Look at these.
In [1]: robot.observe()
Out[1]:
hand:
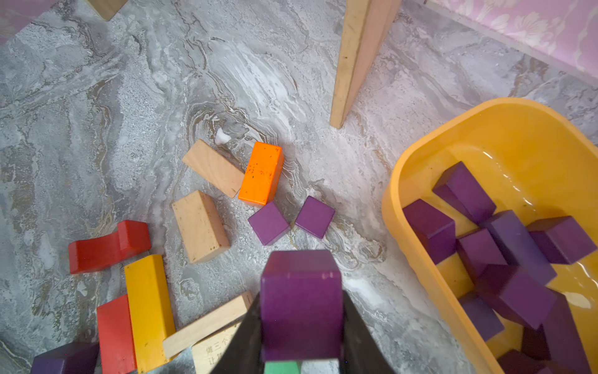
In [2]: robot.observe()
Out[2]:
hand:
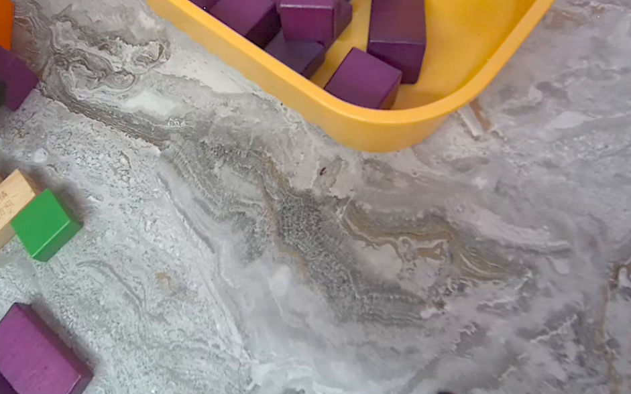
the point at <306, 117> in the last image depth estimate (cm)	26.1
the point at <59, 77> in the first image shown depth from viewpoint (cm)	29.5
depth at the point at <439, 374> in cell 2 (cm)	23.7
